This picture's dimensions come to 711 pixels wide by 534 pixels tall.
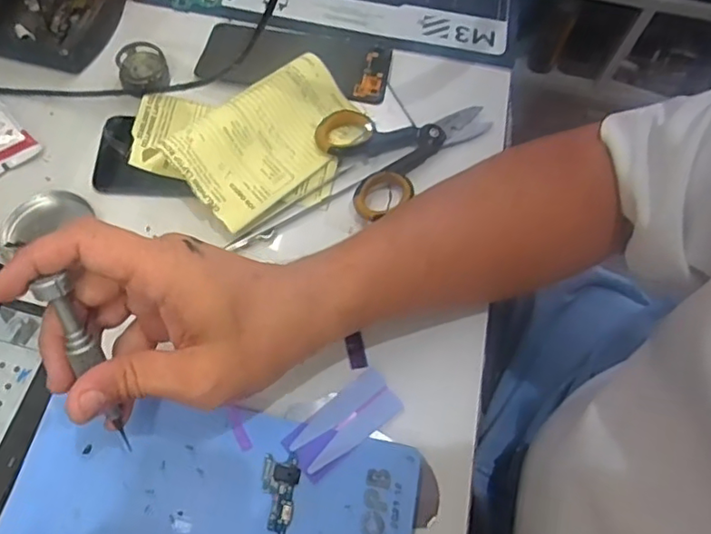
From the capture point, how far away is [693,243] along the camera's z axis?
13.84 inches

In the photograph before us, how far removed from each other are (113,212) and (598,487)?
38.1 cm

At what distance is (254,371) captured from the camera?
277 millimetres

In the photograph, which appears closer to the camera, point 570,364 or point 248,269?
point 248,269

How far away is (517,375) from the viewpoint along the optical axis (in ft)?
1.953

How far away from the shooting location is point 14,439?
0.337 m

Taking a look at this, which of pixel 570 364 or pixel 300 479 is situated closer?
pixel 300 479

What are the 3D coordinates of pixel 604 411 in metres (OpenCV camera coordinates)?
(0.172, 0.100, 0.423)

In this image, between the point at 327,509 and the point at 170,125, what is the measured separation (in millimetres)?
288

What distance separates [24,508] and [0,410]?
0.211 feet

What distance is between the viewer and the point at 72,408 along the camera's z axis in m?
0.259

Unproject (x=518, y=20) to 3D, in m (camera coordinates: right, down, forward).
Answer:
(0.381, -0.582, 1.388)

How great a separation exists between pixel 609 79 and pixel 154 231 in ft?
4.856

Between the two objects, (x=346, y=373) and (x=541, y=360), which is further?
(x=541, y=360)

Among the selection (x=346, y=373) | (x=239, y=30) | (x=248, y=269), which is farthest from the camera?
(x=239, y=30)

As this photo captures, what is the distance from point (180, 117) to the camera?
432 millimetres

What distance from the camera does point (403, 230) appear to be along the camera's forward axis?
0.337m

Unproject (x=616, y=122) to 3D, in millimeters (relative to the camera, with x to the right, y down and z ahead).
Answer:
(165, -92, 381)

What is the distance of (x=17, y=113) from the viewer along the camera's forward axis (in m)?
0.436

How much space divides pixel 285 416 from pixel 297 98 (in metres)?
0.235

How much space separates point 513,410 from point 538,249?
0.273 metres

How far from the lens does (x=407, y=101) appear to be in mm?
473

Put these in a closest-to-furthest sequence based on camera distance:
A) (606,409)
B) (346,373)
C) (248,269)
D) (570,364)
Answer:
(248,269) < (346,373) < (606,409) < (570,364)
